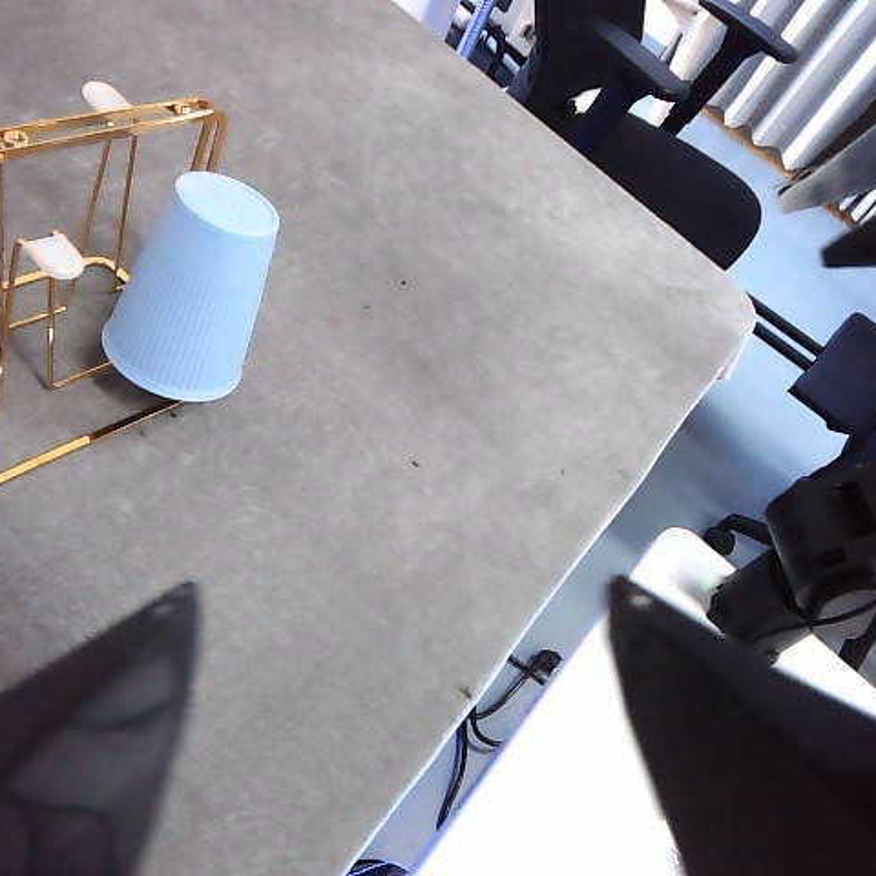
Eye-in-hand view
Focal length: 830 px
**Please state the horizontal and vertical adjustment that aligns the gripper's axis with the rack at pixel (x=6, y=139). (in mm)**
172 to the left / 67 up

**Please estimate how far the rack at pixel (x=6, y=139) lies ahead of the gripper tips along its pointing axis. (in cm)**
27.0

